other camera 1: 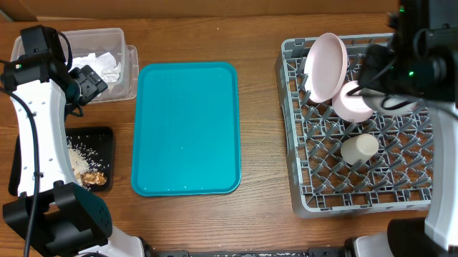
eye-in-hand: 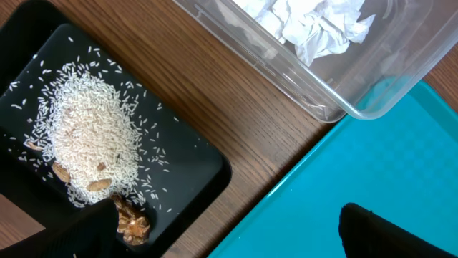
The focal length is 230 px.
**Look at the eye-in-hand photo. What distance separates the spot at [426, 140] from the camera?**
11.4 inches

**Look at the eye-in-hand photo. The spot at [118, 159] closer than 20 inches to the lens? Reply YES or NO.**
YES

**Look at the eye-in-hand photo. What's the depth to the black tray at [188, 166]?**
11.2 inches

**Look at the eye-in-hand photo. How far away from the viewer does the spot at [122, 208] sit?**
10.8 inches

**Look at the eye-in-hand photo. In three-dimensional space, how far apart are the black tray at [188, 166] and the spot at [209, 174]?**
1.1 inches

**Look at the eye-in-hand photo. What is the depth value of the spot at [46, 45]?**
10.3 inches

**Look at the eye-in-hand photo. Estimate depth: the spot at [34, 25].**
9.7 inches

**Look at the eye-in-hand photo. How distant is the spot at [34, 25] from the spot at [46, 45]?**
0.9 inches

